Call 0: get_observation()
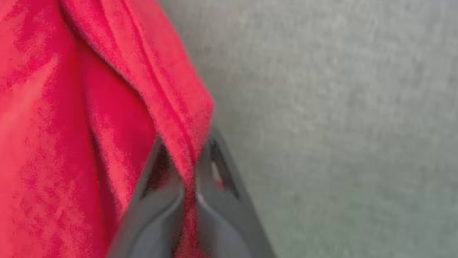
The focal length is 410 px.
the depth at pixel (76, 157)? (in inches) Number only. 5.0
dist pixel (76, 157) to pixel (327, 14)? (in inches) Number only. 3.8
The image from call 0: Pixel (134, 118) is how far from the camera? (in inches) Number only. 5.3
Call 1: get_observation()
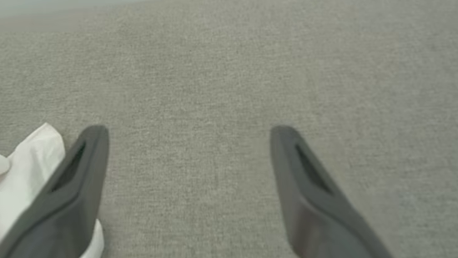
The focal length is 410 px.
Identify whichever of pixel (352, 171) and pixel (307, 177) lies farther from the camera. pixel (352, 171)
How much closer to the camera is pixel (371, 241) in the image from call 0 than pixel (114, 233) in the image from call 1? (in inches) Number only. 3.1
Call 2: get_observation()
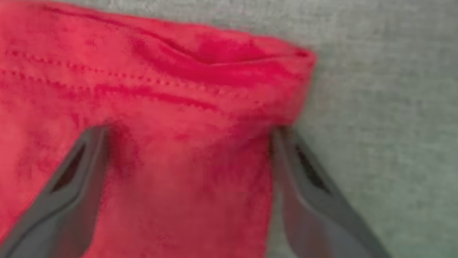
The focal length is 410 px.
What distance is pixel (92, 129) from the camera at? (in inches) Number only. 3.9
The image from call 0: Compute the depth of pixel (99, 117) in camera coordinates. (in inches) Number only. 5.3
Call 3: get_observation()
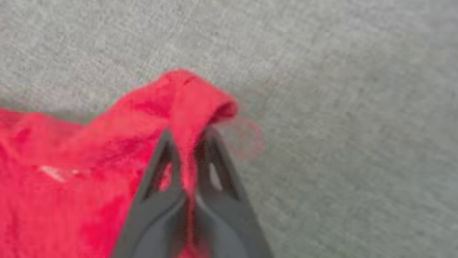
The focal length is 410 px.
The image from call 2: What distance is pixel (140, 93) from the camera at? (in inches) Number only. 4.1
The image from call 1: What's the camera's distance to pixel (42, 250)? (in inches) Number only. 2.7
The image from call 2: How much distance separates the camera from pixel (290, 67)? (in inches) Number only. 3.9
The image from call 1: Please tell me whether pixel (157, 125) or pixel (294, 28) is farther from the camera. pixel (294, 28)
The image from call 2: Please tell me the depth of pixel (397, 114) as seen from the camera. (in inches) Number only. 3.9
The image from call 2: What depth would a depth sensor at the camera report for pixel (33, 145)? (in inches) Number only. 4.2
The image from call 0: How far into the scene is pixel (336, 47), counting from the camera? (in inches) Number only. 5.6
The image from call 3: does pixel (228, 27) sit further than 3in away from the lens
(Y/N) Y
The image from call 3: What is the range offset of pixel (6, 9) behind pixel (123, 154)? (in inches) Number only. 0.8
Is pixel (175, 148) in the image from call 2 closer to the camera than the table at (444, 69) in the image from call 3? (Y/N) Y
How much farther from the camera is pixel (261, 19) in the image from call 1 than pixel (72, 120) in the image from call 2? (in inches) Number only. 9.6
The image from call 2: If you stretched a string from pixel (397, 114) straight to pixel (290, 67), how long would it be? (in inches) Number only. 1.0
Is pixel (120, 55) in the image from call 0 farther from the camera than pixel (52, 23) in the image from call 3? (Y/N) N
